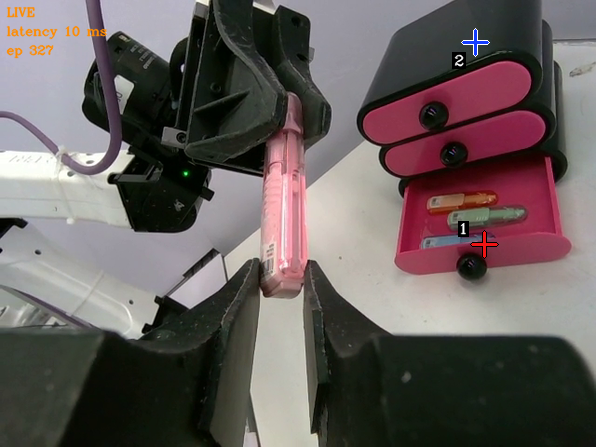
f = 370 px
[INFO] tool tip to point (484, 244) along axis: 14 centimetres.
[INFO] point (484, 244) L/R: Right.
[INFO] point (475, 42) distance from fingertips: 35 centimetres.
